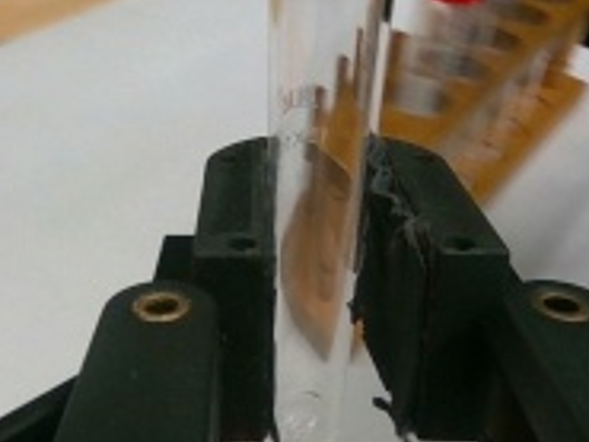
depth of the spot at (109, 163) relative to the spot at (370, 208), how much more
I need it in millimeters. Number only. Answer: 234
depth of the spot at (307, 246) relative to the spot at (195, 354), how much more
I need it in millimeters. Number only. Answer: 24
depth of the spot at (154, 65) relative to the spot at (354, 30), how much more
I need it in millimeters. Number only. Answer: 325
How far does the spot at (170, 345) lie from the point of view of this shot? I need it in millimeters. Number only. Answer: 66
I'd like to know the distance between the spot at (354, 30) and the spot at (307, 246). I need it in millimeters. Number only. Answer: 30
